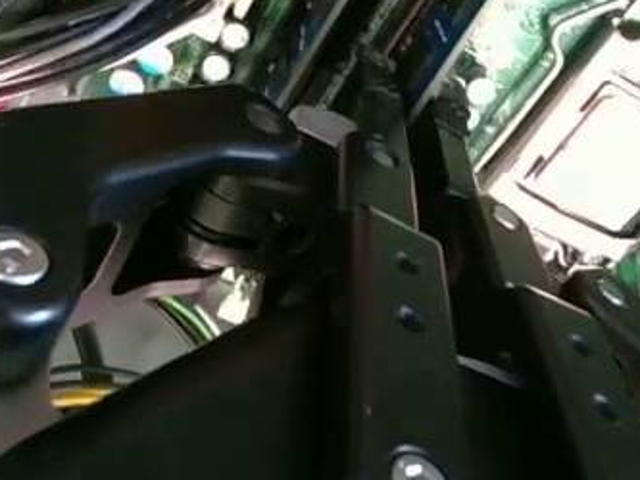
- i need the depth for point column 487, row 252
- Maybe 4.6 inches.
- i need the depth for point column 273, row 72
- Maybe 6.2 inches.
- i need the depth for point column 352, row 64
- Maybe 6.4 inches.
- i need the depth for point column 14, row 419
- Maybe 2.7 inches.
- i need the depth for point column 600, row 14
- Maybe 6.4 inches.
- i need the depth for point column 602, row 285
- Maybe 4.7 inches.
